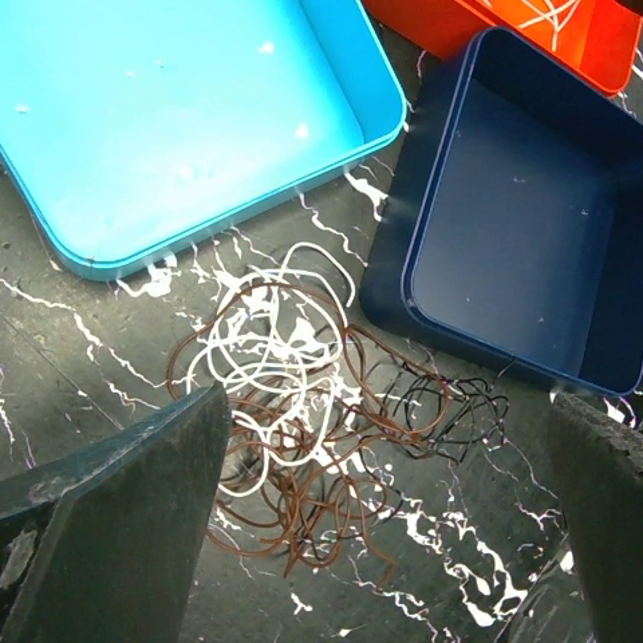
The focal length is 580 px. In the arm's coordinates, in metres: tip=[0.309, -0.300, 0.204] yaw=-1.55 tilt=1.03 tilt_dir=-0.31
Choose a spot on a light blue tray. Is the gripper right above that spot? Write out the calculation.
Light blue tray: at (170, 110)
Going straight down, the gripper lands at: (223, 381)
Offset right in the image ≈ -0.031 m
Offset up in the image ≈ 0.142 m
Image right, in the arm's axes = (cos(yaw), sin(yaw)) = (cos(-1.55), sin(-1.55)) = (0.021, -1.000)
Image up, in the arm's axes = (-sin(yaw), cos(yaw)) = (1.000, 0.021)
Move = offset right · image right + offset up · image up = -0.031 · (0.021, -1.000) + 0.142 · (1.000, 0.021) = (0.141, 0.034) m
New position = tip + move = (0.309, -0.300) + (0.141, 0.034) = (0.450, -0.266) m
Distance to move = √(0.141² + 0.034²) = 0.145 m
Lined up (within 0.02 m)? 0.145 ≥ 0.02, so no
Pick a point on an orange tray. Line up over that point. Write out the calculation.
Orange tray: at (592, 43)
Going straight down, the gripper lands at: (223, 381)
Offset right in the image ≈ 0.263 m
Offset up in the image ≈ 0.250 m
Image right, in the arm's axes = (cos(yaw), sin(yaw)) = (cos(-1.55), sin(-1.55)) = (0.021, -1.000)
Image up, in the arm's axes = (-sin(yaw), cos(yaw)) = (1.000, 0.021)
Move = offset right · image right + offset up · image up = 0.263 · (0.021, -1.000) + 0.250 · (1.000, 0.021) = (0.256, -0.258) m
New position = tip + move = (0.309, -0.300) + (0.256, -0.258) = (0.565, -0.558) m
Distance to move = √(0.256² + (-0.258)²) = 0.363 m
Lined up to begin with (within 0.02 m)? 0.363 ≥ 0.02, so no
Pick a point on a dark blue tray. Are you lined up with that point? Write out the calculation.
Dark blue tray: at (513, 275)
Going straight down, the gripper lands at: (223, 381)
Offset right in the image ≈ 0.196 m
Offset up in the image ≈ 0.071 m
Image right, in the arm's axes = (cos(yaw), sin(yaw)) = (cos(-1.55), sin(-1.55)) = (0.021, -1.000)
Image up, in the arm's axes = (-sin(yaw), cos(yaw)) = (1.000, 0.021)
Move = offset right · image right + offset up · image up = 0.196 · (0.021, -1.000) + 0.071 · (1.000, 0.021) = (0.075, -0.195) m
New position = tip + move = (0.309, -0.300) + (0.075, -0.195) = (0.384, -0.495) m
Distance to move = √(0.075² + (-0.195)²) = 0.209 m
Lined up (within 0.02 m)? 0.209 ≥ 0.02, so no
